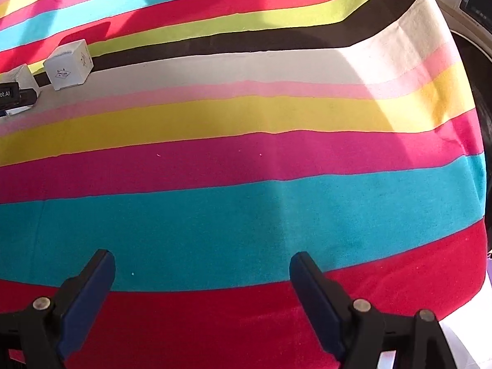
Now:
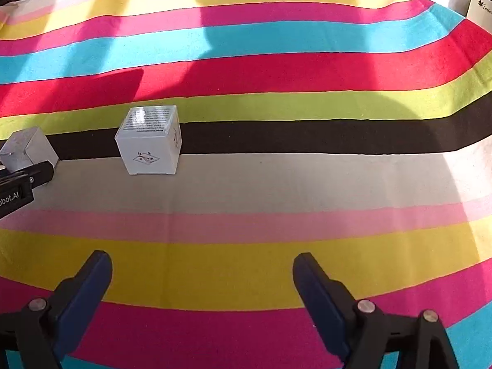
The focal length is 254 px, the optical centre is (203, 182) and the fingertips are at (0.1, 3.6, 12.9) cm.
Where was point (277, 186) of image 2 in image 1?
[152, 76]
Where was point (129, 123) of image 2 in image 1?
[53, 54]
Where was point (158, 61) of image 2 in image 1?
[89, 21]
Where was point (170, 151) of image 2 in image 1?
[78, 66]
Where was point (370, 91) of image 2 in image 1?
[257, 12]
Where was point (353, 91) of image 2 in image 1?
[239, 13]
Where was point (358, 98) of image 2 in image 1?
[243, 17]
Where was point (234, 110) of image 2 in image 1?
[136, 41]
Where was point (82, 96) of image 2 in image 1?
[32, 56]
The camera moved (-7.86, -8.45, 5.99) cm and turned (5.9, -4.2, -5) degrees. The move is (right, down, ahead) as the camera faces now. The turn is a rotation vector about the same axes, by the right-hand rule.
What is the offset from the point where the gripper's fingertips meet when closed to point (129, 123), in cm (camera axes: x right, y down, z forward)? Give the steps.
In image 1: (53, 54)
Lens distortion: too large to triangulate
Estimated depth ≈ 17.6 cm
Right of the camera ≈ -5.4 cm
Down from the camera ≈ -4.3 cm
Offset = (right, down, depth) − fingertips = (-5.4, -4.3, 17.6) − (0.1, 3.6, 12.9) = (-5.5, -7.9, 4.7) cm
Between the fingers? no
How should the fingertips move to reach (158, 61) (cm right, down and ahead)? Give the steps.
In image 1: (89, 21)
Lens distortion: too large to triangulate
Estimated depth ≈ 28.7 cm
Right of the camera ≈ -5.6 cm
Down from the camera ≈ -15.0 cm
Offset = (right, down, depth) − fingertips = (-5.6, -15.0, 28.7) − (0.1, 3.6, 12.9) = (-5.7, -18.6, 15.8) cm
Between the fingers? no
